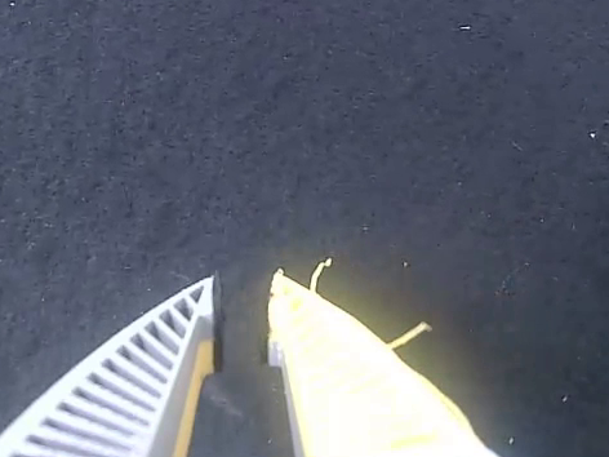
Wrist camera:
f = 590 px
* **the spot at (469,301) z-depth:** 187 mm
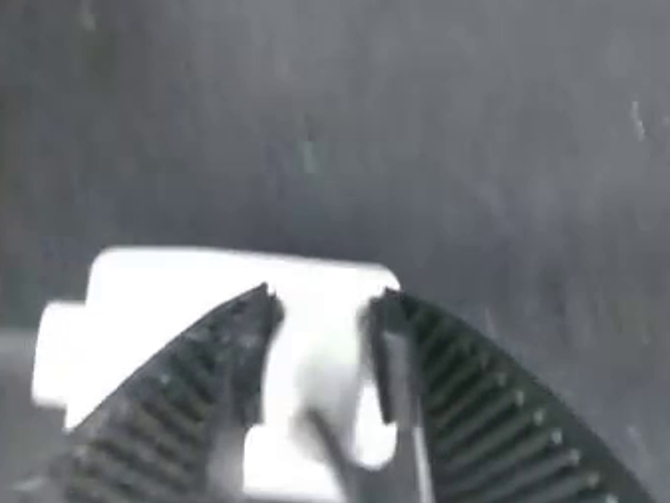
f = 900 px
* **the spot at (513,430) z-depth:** 99 mm
